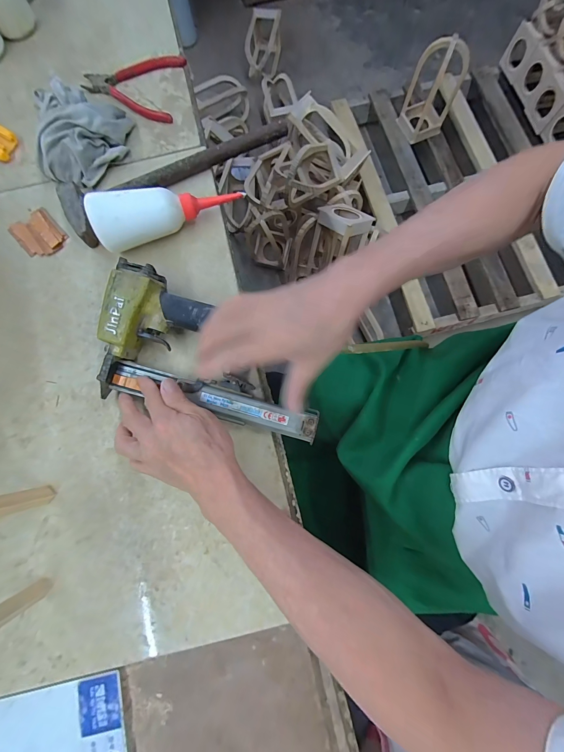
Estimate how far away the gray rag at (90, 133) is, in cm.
39.3
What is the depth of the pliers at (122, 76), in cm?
43.1
